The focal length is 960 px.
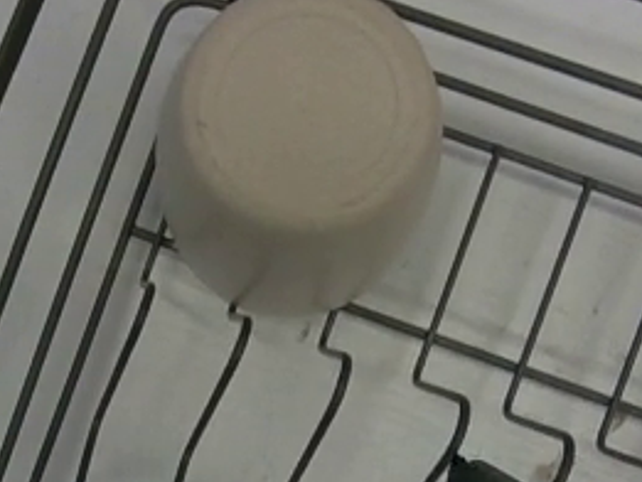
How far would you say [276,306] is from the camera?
0.252 m

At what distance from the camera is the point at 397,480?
1.050ft

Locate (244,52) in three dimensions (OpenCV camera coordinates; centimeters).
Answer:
(-1.6, -3.8, 20.2)

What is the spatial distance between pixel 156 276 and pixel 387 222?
137mm

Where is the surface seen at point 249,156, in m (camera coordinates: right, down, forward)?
(-0.015, -0.017, 0.200)

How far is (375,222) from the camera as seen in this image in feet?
0.676

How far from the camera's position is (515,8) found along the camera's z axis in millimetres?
339

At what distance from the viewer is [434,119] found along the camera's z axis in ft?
0.681

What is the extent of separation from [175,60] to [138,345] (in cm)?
9.7

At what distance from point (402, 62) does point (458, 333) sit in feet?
0.467

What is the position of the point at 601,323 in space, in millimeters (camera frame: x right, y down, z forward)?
(91, 28, 327)

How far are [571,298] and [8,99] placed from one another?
0.203 meters

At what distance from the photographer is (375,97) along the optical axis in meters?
0.203

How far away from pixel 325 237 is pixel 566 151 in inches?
6.10

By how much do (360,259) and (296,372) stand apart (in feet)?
0.375

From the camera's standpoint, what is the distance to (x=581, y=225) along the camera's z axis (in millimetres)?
331

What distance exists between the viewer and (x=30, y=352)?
32.1cm

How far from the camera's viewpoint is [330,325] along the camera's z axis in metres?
0.322
